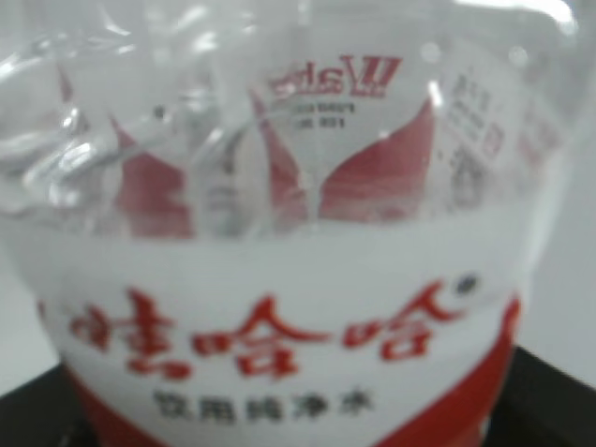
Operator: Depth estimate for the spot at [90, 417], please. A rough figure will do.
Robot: Around 6 cm.
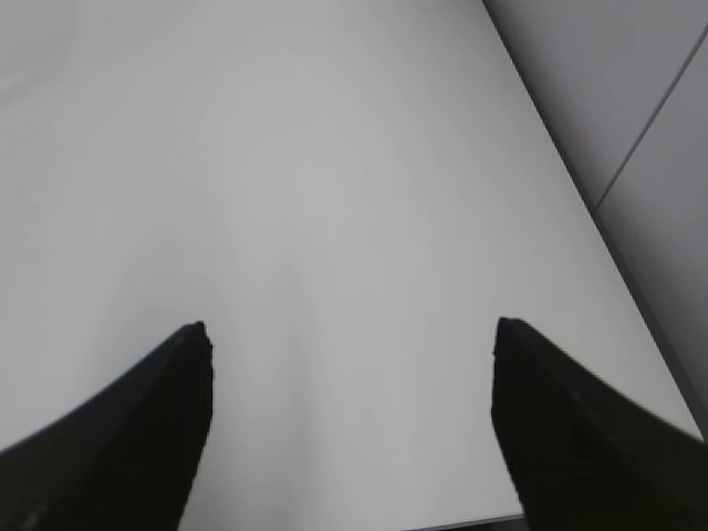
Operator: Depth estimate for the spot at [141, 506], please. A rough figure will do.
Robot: Around 8 cm.
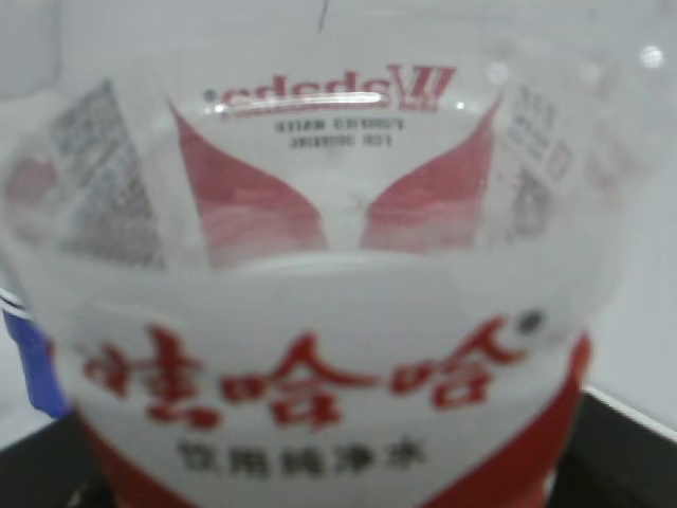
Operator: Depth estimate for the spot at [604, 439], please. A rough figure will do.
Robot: Around 7 cm.
